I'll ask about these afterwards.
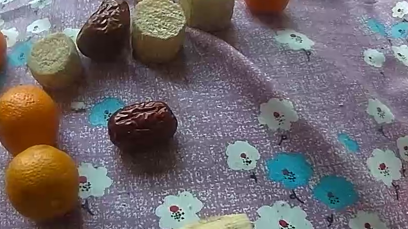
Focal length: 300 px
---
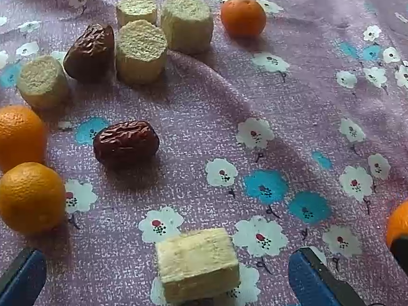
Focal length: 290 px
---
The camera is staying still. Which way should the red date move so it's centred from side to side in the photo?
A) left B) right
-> B
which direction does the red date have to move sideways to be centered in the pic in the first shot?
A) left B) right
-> B
